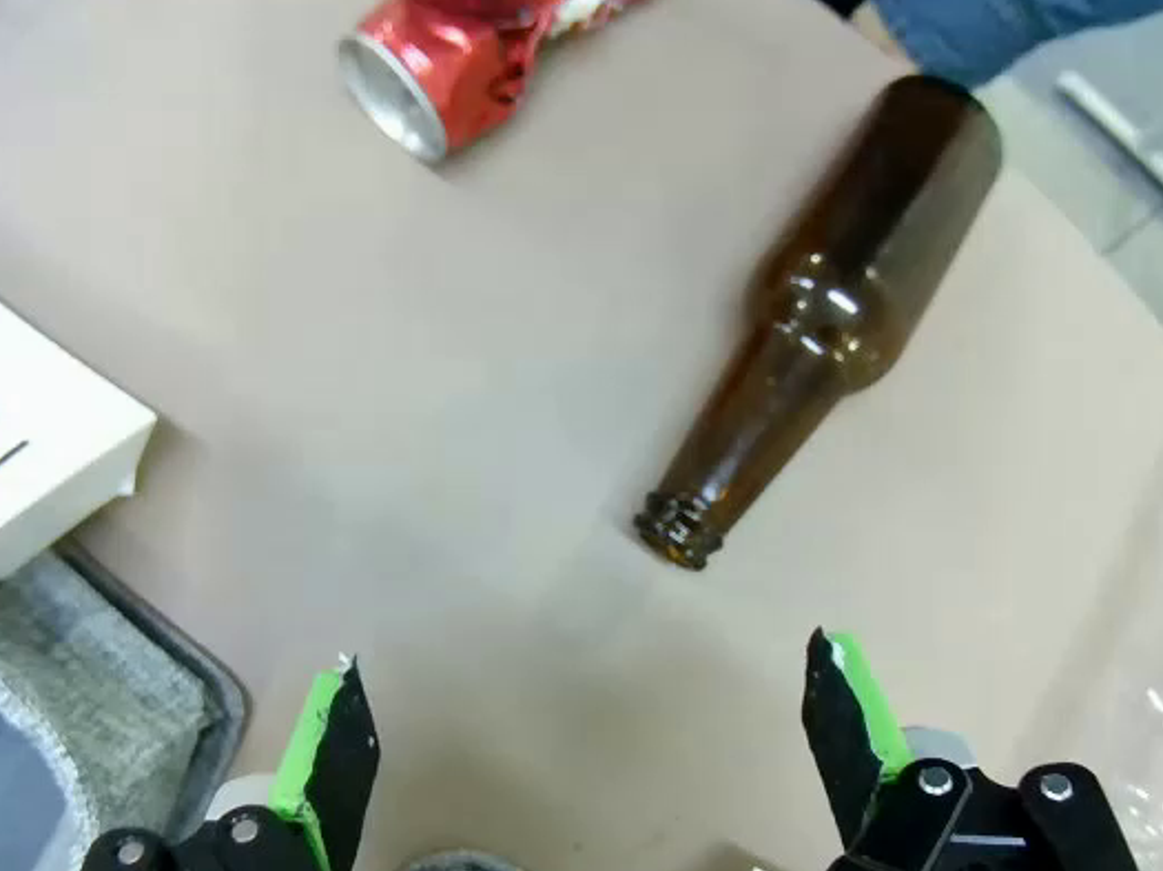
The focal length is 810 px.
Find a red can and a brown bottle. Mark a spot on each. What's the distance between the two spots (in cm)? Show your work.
Red can: pixel (435, 65), depth ≈ 21.9 cm
Brown bottle: pixel (845, 287), depth ≈ 22.1 cm
Difference across the image ≈ 13.8 cm
Depth difference = 22.1 − 21.9 = 0.2 cm
Distance = √(difference across the image² + depth difference²) = √(13.8² + 0.2²) = 13.8 cm
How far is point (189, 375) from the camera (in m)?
0.246
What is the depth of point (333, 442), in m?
0.250
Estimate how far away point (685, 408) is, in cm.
26.4
